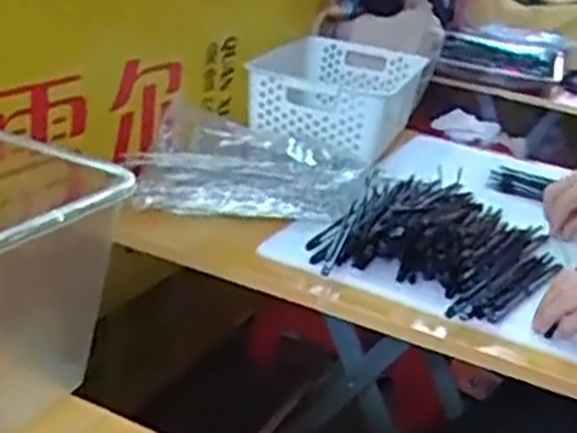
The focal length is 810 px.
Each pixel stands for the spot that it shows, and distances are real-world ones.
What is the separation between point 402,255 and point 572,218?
0.242 meters

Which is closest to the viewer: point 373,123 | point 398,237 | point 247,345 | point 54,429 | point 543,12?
point 54,429

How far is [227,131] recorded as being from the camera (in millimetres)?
977

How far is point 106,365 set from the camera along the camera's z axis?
1530 millimetres

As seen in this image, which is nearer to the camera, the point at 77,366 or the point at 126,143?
the point at 77,366

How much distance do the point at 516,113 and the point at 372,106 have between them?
0.574m

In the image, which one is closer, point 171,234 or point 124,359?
point 171,234

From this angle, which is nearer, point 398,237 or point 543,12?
point 398,237

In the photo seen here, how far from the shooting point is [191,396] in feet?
5.103

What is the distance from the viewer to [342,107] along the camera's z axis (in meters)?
1.030

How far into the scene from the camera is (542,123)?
1523 millimetres

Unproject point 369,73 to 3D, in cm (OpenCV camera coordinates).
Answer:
(12.5, -22.1, 124.6)

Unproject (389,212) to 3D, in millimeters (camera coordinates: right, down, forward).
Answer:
(100, -4, 796)

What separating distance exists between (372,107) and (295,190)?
0.192 m

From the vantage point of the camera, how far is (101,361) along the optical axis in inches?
60.09

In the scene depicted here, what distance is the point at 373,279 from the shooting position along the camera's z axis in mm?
768

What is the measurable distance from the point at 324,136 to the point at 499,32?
0.798 metres

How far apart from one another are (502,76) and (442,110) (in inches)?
5.67

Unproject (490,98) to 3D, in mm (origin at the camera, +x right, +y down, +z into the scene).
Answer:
(369, -214, 1467)

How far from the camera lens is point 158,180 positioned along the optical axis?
2.887 feet

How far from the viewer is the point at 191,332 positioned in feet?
4.924

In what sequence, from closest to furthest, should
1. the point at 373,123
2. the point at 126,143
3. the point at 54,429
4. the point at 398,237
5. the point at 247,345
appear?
the point at 54,429, the point at 398,237, the point at 126,143, the point at 373,123, the point at 247,345

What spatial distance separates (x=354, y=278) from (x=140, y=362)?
861mm
